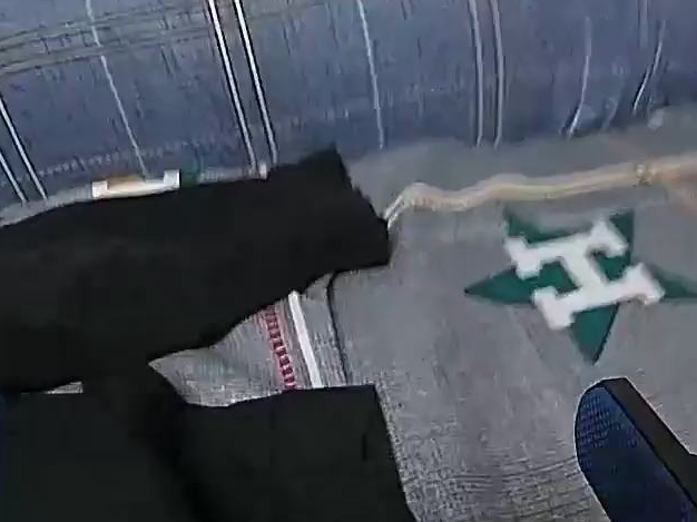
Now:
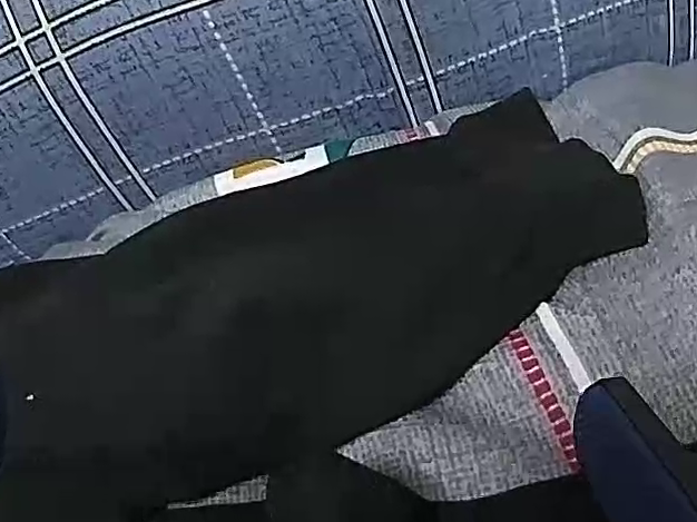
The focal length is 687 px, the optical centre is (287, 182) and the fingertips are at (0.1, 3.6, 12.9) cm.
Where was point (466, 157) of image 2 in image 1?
[276, 193]
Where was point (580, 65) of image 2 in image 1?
[395, 135]
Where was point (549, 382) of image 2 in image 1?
[283, 341]
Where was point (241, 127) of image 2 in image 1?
[117, 149]
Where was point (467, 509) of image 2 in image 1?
[210, 410]
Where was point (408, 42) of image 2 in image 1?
[254, 102]
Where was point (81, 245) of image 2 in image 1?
out of view
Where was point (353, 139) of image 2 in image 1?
[202, 170]
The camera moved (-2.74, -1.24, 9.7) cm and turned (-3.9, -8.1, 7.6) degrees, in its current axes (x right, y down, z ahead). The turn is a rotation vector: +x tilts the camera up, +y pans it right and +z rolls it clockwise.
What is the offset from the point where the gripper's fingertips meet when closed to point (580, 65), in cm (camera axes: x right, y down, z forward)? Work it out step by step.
In image 1: (395, 135)
Lens distortion: too large to triangulate
Depth ≈ 33.0 cm
Right of the camera ≈ 15.2 cm
Down from the camera ≈ -6.1 cm
Offset = (right, down, depth) − fingertips = (15.2, -6.1, 33.0) − (0.1, 3.6, 12.9) = (15.1, -9.7, 20.1) cm
Is that point where the fingertips would close? no
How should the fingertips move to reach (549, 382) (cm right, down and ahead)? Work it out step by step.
In image 1: (283, 341)
Lens distortion: too large to triangulate
Depth ≈ 17.3 cm
Right of the camera ≈ 7.2 cm
Down from the camera ≈ 5.5 cm
Offset = (right, down, depth) − fingertips = (7.2, 5.5, 17.3) − (0.1, 3.6, 12.9) = (7.1, 1.9, 4.4) cm
Is that point where the fingertips would close? no
